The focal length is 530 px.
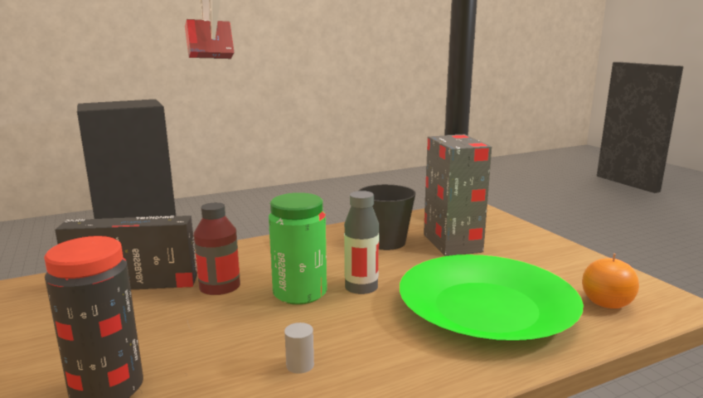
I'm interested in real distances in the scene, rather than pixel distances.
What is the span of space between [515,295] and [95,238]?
0.494 meters

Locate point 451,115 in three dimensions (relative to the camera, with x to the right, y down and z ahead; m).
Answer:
(0.168, -0.140, 0.900)

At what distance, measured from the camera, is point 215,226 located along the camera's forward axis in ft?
2.228

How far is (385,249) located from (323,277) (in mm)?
182

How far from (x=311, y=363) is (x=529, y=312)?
27.7 cm

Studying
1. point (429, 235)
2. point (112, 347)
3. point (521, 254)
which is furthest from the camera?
point (429, 235)

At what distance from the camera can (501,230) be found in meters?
0.917

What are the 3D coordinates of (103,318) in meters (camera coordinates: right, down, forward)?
(-0.215, 0.104, 0.463)

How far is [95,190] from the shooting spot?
2112mm

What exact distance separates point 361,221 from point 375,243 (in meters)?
0.036

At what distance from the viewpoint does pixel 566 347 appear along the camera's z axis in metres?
0.582

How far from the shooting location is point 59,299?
45.1 cm

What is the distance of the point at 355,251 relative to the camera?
68.3 centimetres

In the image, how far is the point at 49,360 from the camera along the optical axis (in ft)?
1.851

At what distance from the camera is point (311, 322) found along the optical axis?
2.083 ft

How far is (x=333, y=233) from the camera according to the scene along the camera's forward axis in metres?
0.906

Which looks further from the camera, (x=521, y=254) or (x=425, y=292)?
(x=521, y=254)

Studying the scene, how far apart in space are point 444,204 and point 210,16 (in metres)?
0.585

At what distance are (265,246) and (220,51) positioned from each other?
438 millimetres

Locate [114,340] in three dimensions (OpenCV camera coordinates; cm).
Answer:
(-21.1, 12.6, 47.5)

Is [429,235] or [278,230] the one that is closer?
[278,230]

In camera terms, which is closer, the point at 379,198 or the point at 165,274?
the point at 165,274

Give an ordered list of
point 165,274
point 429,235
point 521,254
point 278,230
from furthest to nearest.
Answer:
point 429,235
point 521,254
point 165,274
point 278,230
